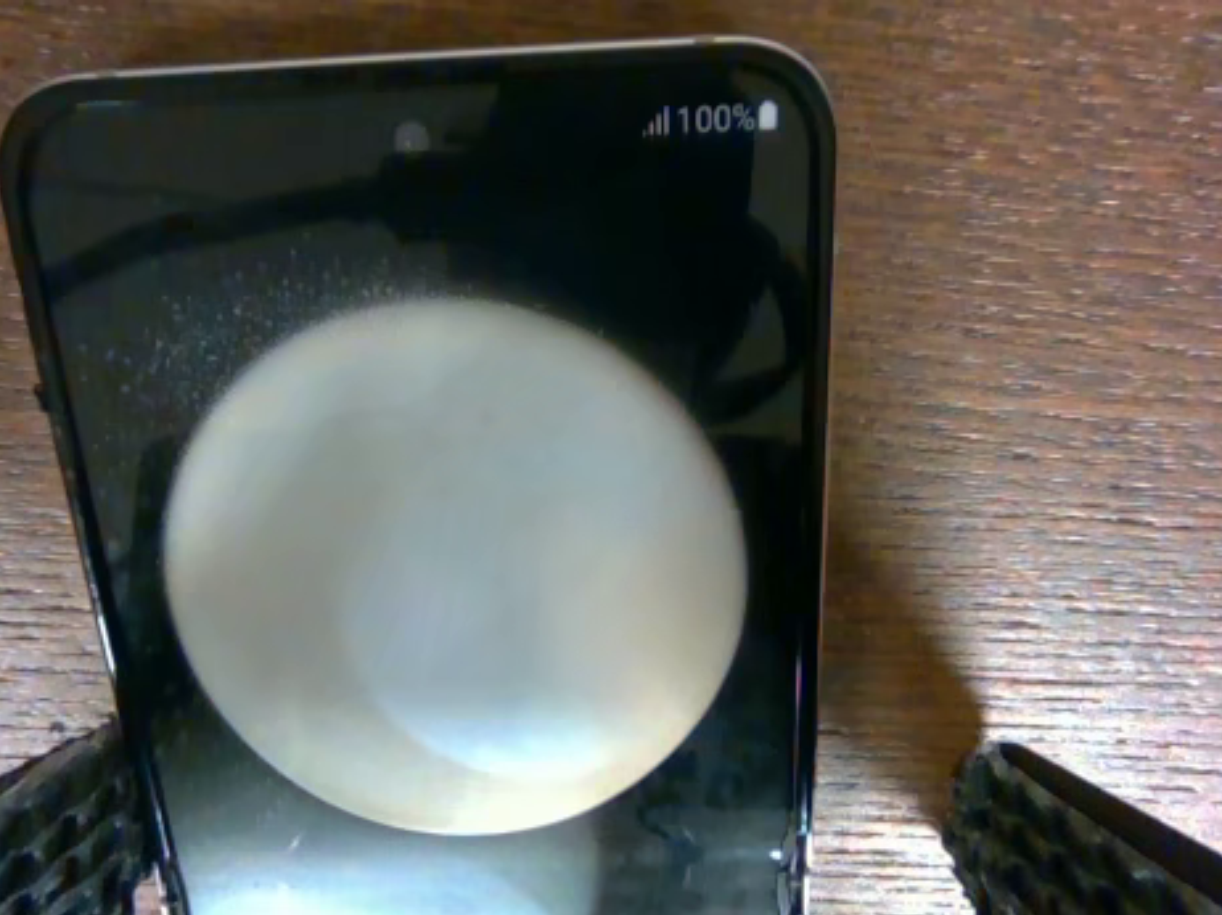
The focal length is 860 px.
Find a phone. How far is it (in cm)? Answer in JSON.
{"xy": [583, 183], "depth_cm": 8.0}
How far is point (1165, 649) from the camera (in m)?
0.097
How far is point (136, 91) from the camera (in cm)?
7.6
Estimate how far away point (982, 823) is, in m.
0.096
